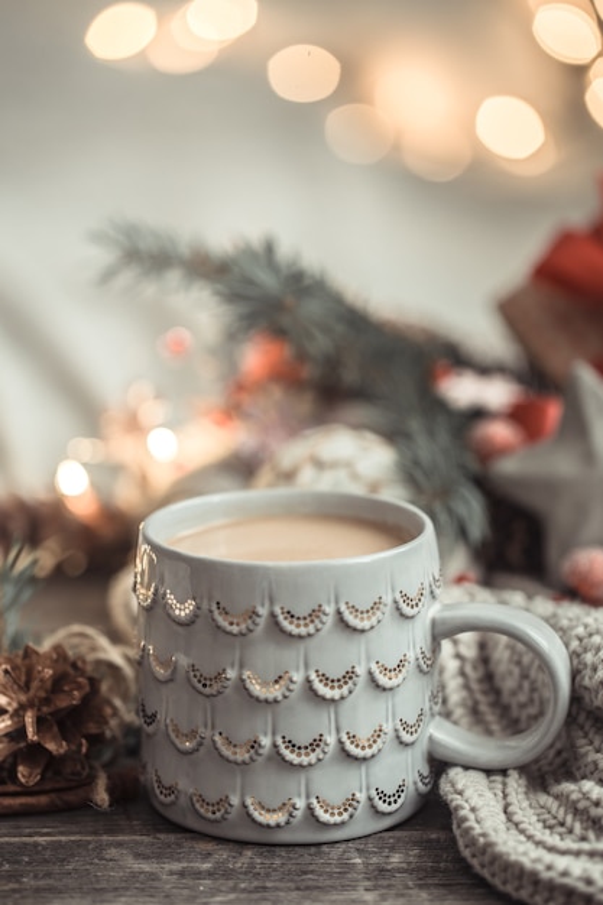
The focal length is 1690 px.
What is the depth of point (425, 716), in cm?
49.3
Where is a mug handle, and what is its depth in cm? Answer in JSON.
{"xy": [550, 659], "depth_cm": 48.1}
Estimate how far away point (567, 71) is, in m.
0.793
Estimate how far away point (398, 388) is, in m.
0.655
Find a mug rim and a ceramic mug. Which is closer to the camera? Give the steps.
Mug rim: at (276, 496), depth: about 53.2 cm
Ceramic mug: at (308, 675), depth: about 47.1 cm
Depths: 47.1 < 53.2
Closer to the camera: ceramic mug
